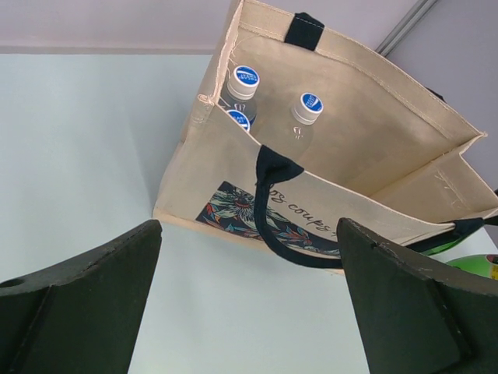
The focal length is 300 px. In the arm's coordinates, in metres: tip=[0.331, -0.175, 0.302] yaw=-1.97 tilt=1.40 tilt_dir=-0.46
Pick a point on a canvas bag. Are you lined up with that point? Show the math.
Canvas bag: at (373, 132)
Spot straight below the gripper: (173, 305)
Gap right in the image: about 0.224 m
Gap up in the image: about 0.211 m
Image right, in the arm's axes = (cos(yaw), sin(yaw)) = (cos(-1.97), sin(-1.97)) = (-0.389, -0.921)
Image up, in the arm's axes = (-sin(yaw), cos(yaw)) = (0.921, -0.389)
Move = gap right * image right + gap up * image up = 0.224 * (-0.389, -0.921) + 0.211 * (0.921, -0.389) = (0.107, -0.288) m
Goal = tip + move = (0.331, -0.175) + (0.107, -0.288) = (0.438, -0.463) m
Length of the move = sqrt(0.107^2 + (-0.288)^2) = 0.307 m
Lined up (within 0.02 m)? 0.307 >= 0.02, so no
